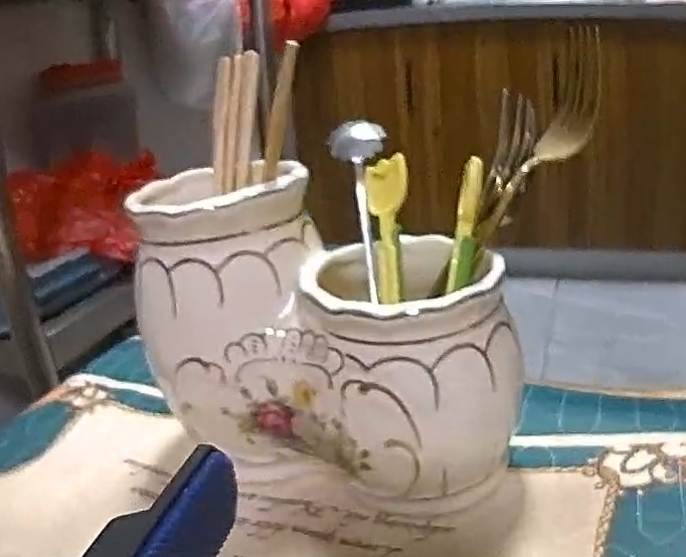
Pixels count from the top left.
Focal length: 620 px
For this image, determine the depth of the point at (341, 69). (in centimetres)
172 centimeters
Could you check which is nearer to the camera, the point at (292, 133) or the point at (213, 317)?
The point at (213, 317)
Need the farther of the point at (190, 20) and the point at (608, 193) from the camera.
The point at (608, 193)
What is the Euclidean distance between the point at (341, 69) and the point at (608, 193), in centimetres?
83 centimeters
